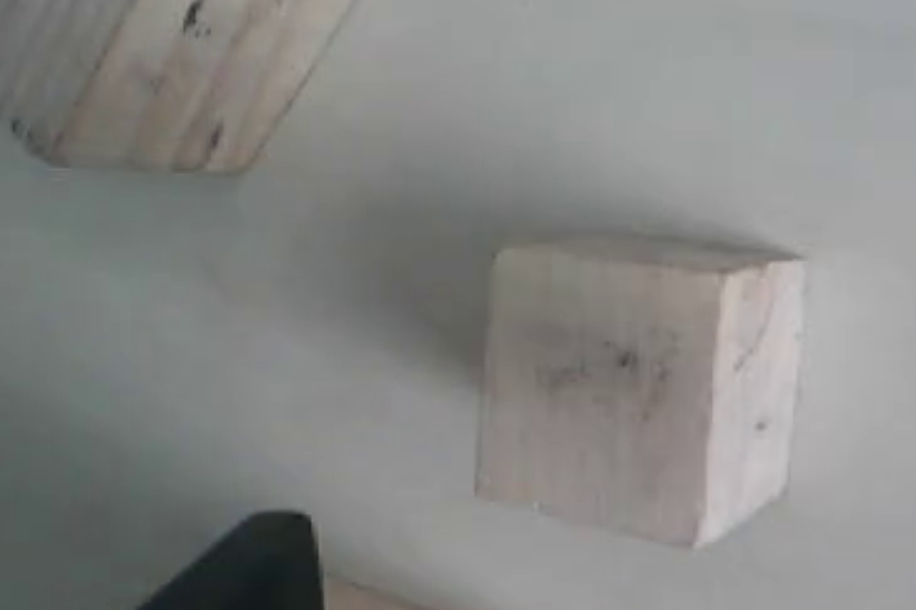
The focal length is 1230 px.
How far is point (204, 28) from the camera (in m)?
0.225
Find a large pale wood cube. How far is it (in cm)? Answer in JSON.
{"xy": [139, 1], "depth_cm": 21.1}
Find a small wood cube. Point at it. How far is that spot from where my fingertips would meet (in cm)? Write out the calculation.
Where the fingertips would meet: at (644, 601), depth ≈ 12.0 cm
Small wood cube: at (641, 390), depth ≈ 18.0 cm
Ahead = object depth - fingertip depth = 18.0 - 12.0 = 6.0 cm
Right of the fingertips ≈ 0.0 cm
Down from the fingertips ≈ -1.4 cm
Straight-line distance = √(ahead² + right² + down²) = √(6.0² + 0.0² + (-1.4)²) = 6.2 cm
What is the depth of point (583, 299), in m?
0.184
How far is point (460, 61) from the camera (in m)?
0.240
